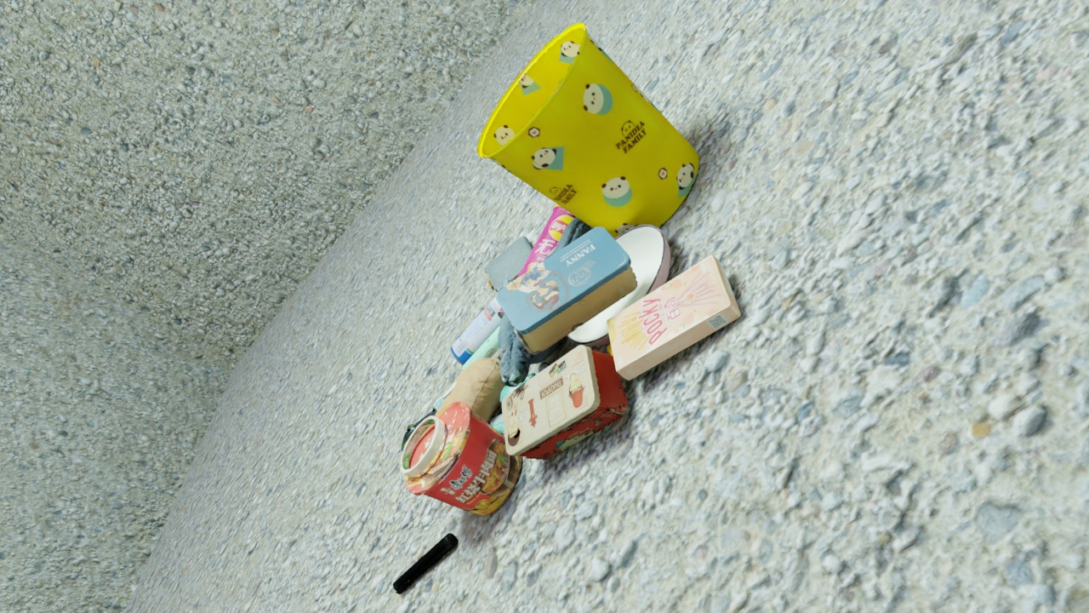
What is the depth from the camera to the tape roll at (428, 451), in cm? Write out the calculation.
Edges: (442, 420), (402, 473)
True size across the view ≈ 8.9 cm
Apparent size = sqrt((442 - 402)^2 + (473 - 420)^2) = 66 px
Focal length ≈ 780 px
Depth = focal length * true size / apparent size = 780 * 8.9 / 66 = 105.2 cm
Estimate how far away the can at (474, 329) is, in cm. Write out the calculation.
Edges: (500, 306), (455, 358)
True size across the view ≈ 11.9 cm
Apparent size = sqrt((500 - 455)^2 + (358 - 306)^2) = 69 px
Depth = focal length * true size / apparent size = 780 * 11.9 / 69 = 134.5 cm
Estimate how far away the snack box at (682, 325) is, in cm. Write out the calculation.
Edges: (611, 352), (729, 284)
True size across the view ≈ 15.9 cm
Apparent size = sqrt((729 - 611)^2 + (352 - 284)^2) = 136 px
Depth = focal length * true size / apparent size = 780 * 15.9 / 136 = 91.2 cm
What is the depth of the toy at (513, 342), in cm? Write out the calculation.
Edges: (590, 226), (499, 357)
True size across the view ≈ 23.2 cm
Apparent size = sqrt((590 - 499)^2 + (357 - 226)^2) = 160 px
Depth = focal length * true size / apparent size = 780 * 23.2 / 160 = 113.1 cm
